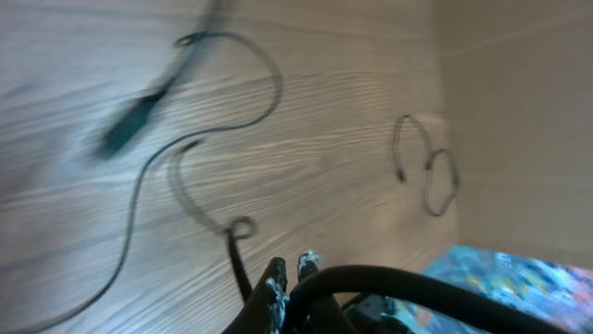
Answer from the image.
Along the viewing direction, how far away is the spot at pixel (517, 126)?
about 789 mm
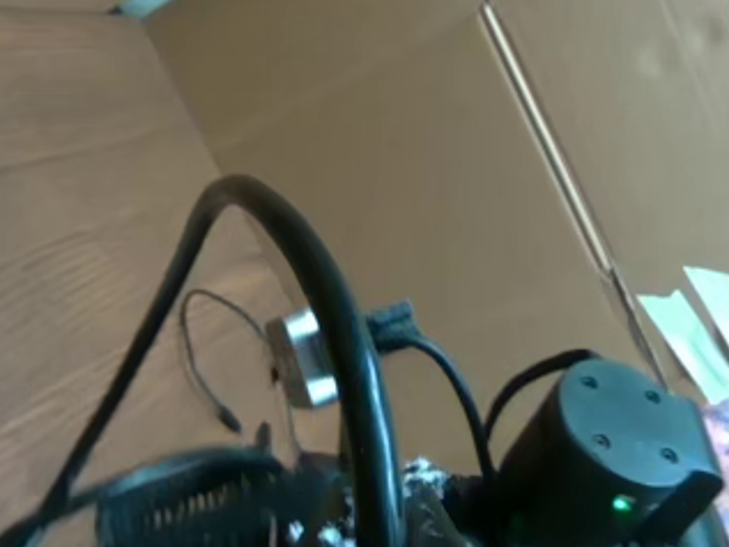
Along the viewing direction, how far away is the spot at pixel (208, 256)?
about 980 mm
